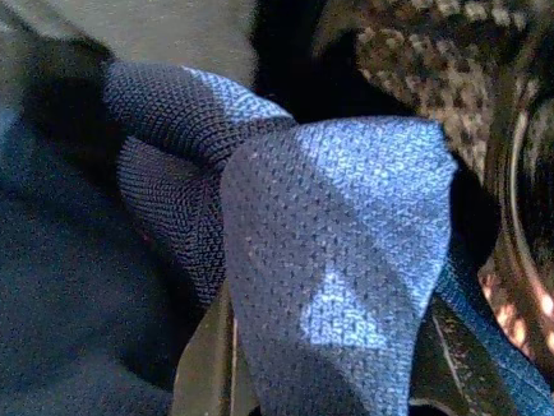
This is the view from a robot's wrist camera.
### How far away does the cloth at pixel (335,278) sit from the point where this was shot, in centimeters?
I'd say 6.7 centimeters.

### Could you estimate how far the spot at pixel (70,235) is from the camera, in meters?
Somewhere near 0.178 meters.

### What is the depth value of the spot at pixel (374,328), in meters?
That's 0.067 meters.

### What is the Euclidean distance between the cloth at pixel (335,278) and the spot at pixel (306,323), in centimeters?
My estimate is 0.7 centimeters.

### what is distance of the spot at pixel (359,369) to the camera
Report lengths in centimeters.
I'd say 6.5 centimeters.

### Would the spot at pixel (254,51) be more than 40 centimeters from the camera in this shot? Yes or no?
No

